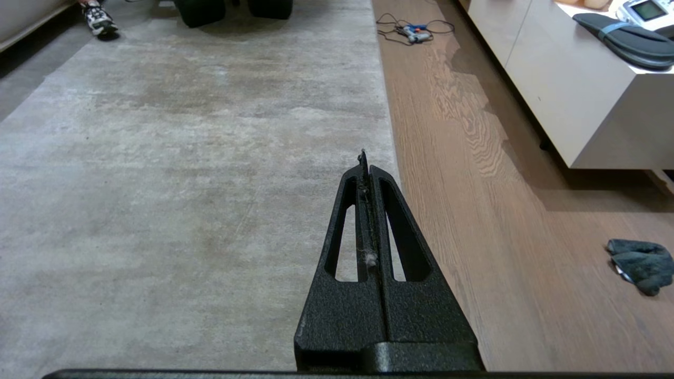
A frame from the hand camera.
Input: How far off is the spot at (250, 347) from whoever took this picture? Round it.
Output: Approximately 0.73 meters
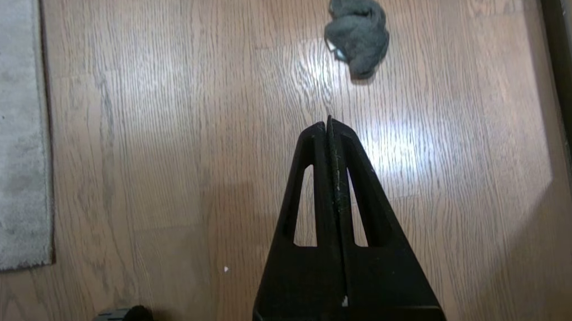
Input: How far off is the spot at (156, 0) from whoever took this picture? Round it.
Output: Approximately 0.65 meters
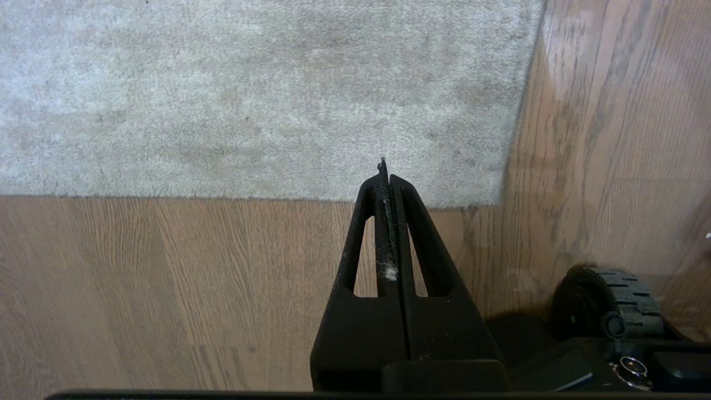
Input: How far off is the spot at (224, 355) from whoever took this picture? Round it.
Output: Approximately 0.64 meters
